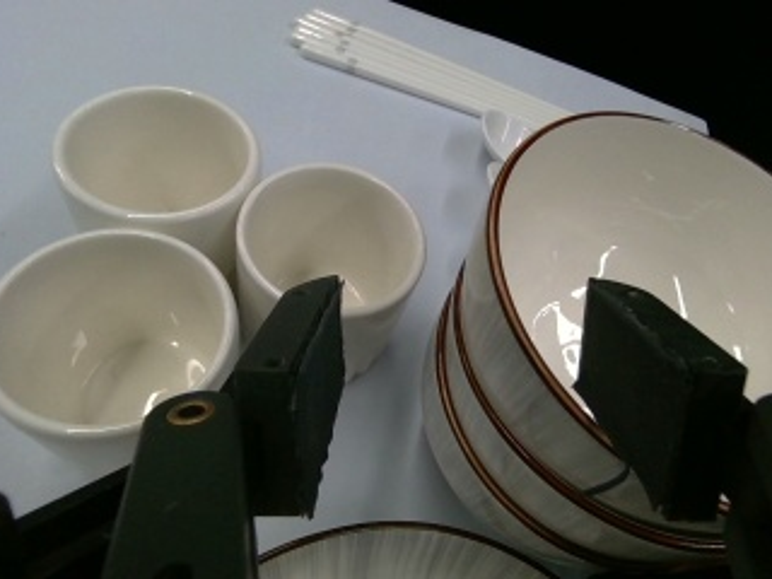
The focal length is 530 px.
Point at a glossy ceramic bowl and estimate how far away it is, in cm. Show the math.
Location: (401, 548)
Edge pixels: (271, 550), (515, 550)
Size in the image = 515 - 271 = 244 px
Real size ≈ 7.2 cm
Depth = focal length × real size / size in the image = 530 × 7.2 / 244 = 15.6 cm
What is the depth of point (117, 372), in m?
0.19
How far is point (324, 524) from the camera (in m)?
0.19
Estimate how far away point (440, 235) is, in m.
0.27
